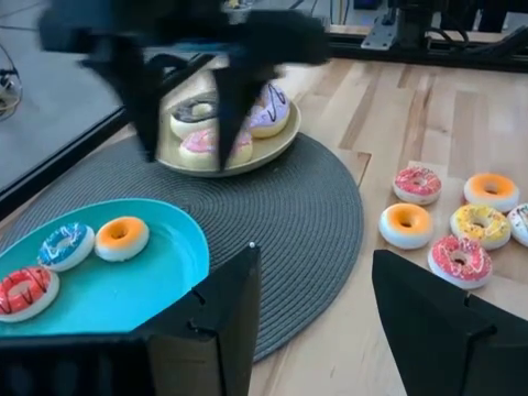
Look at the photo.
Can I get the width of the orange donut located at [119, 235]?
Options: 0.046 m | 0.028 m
0.046 m
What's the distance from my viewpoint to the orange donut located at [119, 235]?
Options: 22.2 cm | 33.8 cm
33.8 cm
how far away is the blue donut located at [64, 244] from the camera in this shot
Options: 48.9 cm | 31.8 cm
31.8 cm
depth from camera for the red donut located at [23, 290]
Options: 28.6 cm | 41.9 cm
28.6 cm
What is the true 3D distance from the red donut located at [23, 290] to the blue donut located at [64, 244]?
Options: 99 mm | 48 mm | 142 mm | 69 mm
48 mm
